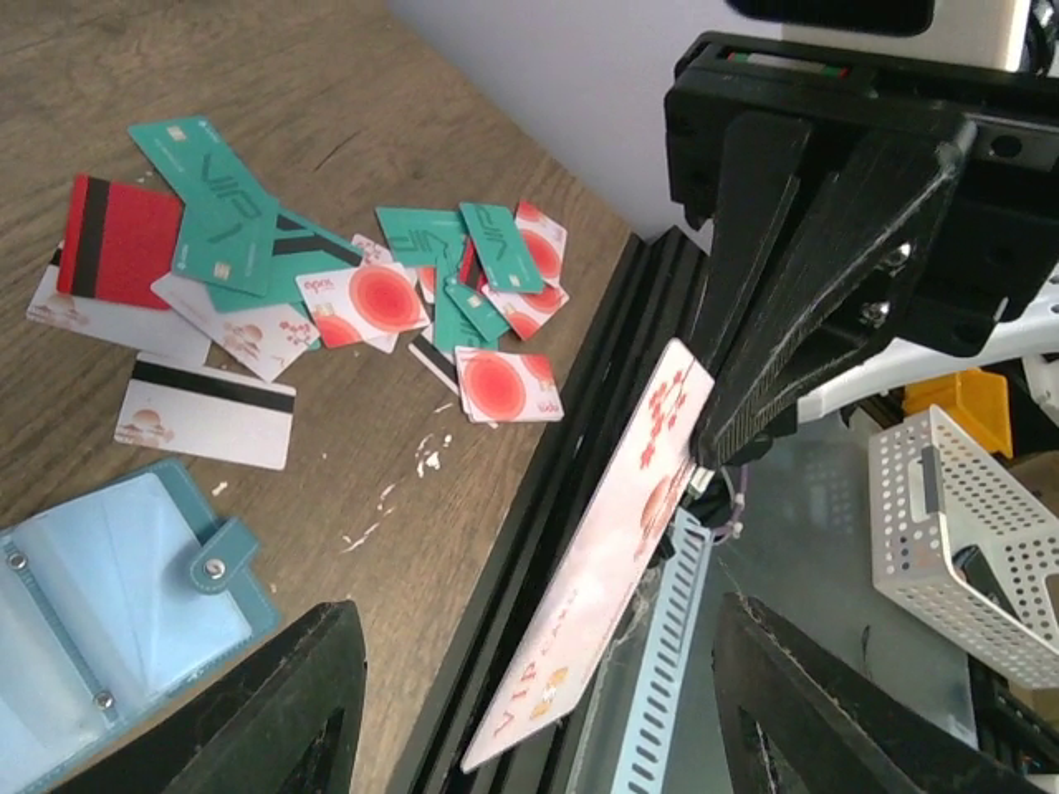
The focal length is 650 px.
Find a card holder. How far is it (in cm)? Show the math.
Position in the image: (129, 591)
Edge pixels: (29, 519), (156, 707)
Apparent size = √((156 - 29)² + (707 - 519)²) = 227 px
Physical size ≈ 10.0 cm
Depth = focal length · physical size / apparent size = 650 · 10.0 / 227 = 28.6 cm
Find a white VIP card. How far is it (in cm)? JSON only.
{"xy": [156, 331], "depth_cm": 36.3}
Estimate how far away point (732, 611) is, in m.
0.093
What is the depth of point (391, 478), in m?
0.406
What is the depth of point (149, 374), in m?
0.350
